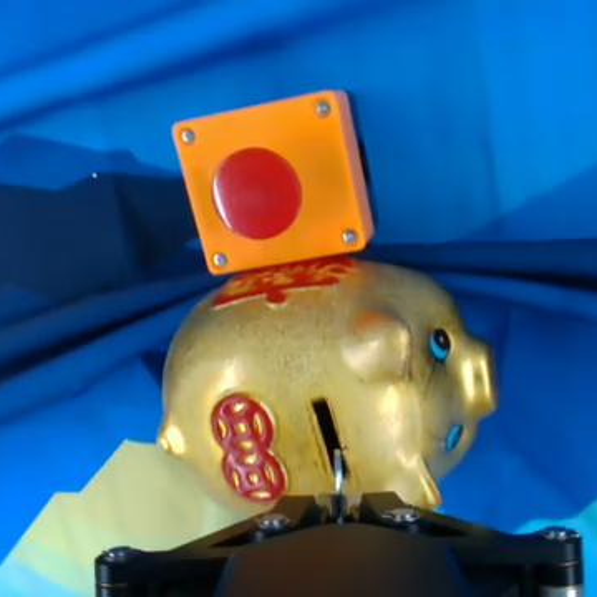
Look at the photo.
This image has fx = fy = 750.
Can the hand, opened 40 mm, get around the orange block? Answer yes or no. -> no
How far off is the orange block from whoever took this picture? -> 319 mm
